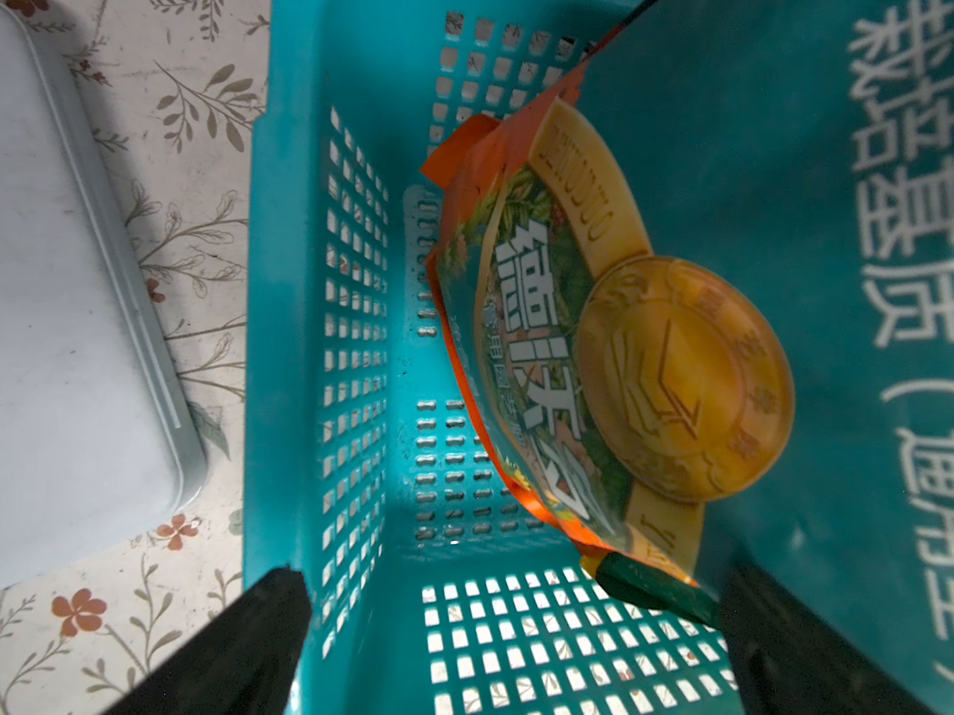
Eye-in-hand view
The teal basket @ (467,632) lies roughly 12.4 cm from the fingertips.
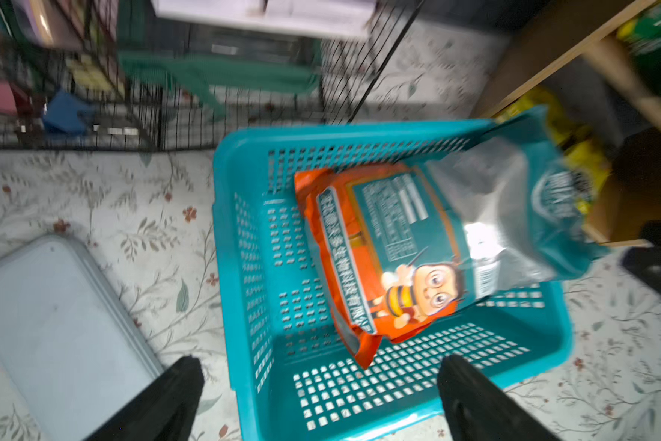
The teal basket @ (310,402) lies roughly 18.1 cm from the fingertips.
